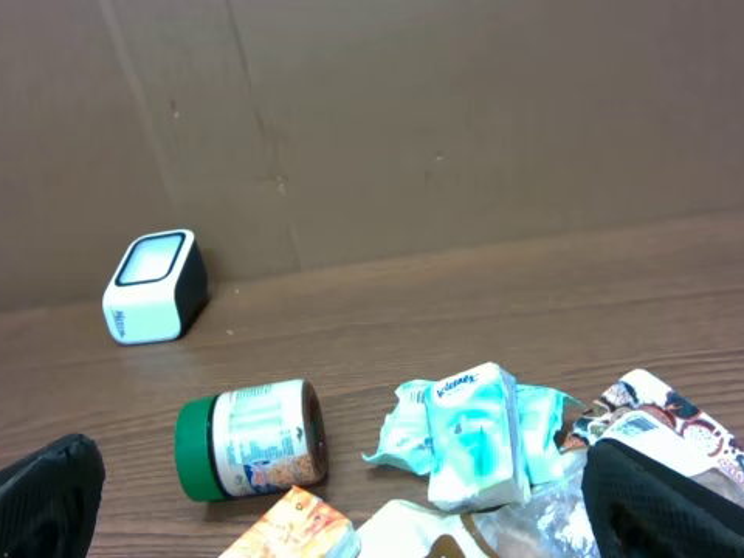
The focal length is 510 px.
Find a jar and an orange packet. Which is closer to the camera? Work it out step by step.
Jar: at (248, 431), depth ≈ 30.1 cm
Orange packet: at (304, 529), depth ≈ 27.2 cm
Compare the depths: 27.2 < 30.1
Closer to the camera: orange packet
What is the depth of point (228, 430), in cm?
30.4
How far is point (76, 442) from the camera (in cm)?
8.8
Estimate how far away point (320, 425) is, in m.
0.34
